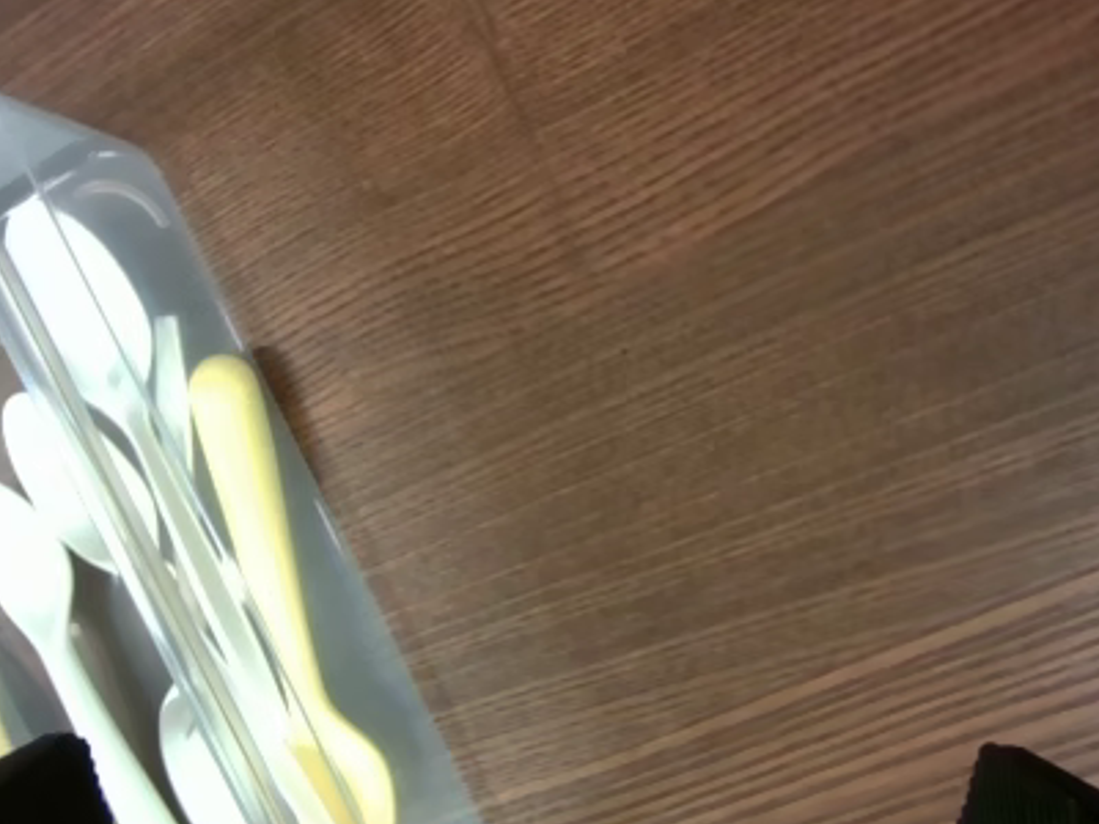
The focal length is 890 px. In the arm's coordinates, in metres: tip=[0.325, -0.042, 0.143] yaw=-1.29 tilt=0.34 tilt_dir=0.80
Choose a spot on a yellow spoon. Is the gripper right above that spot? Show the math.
Yellow spoon: pixel (229, 407)
Spot straight below the gripper: (628, 507)
Gap right in the picture: about -0.109 m
Gap up in the picture: about 0.026 m
Picture right, in the arm's axes = (cos(yaw), sin(yaw)) = (cos(-1.29), sin(-1.29)) = (0.277, -0.961)
Picture up, in the arm's axes = (-sin(yaw), cos(yaw)) = (0.961, 0.277)
Move = gap right * picture right + gap up * picture up = -0.109 * (0.277, -0.961) + 0.026 * (0.961, 0.277) = (-0.005, 0.112) m
Goal = tip + move = (0.325, -0.042) + (-0.005, 0.112) = (0.320, 0.070) m
Distance to move = sqrt((-0.005)^2 + 0.112^2) = 0.112 m
Lined up (within 0.02 m)? 0.112 >= 0.02, so no
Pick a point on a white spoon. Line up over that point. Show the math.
White spoon: pixel (23, 558)
Spot straight below the gripper: (628, 507)
Gap right in the picture: about -0.180 m
Gap up in the picture: about -0.021 m
Picture right, in the arm's axes = (cos(yaw), sin(yaw)) = (cos(-1.29), sin(-1.29)) = (0.277, -0.961)
Picture up, in the arm's axes = (-sin(yaw), cos(yaw)) = (0.961, 0.277)
Move = gap right * picture right + gap up * picture up = -0.180 * (0.277, -0.961) + (-0.021) * (0.961, 0.277) = (-0.070, 0.167) m
Goal = tip + move = (0.325, -0.042) + (-0.070, 0.167) = (0.255, 0.125) m
Distance to move = sqrt((-0.070)^2 + 0.167^2) = 0.181 m
Already lined up (within 0.02 m)? 0.181 >= 0.02, so no
